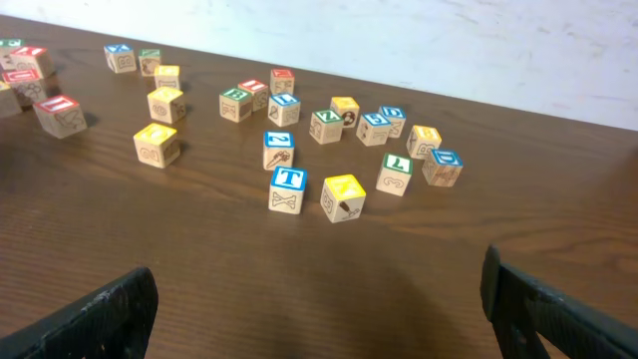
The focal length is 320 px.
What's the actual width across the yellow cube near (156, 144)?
3.8 cm

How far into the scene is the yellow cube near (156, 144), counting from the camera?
30.4 cm

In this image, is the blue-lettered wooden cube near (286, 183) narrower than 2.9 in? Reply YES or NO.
YES

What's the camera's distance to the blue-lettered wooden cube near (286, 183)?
28.2 cm

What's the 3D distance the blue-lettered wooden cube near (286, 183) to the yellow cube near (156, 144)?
13.3 cm

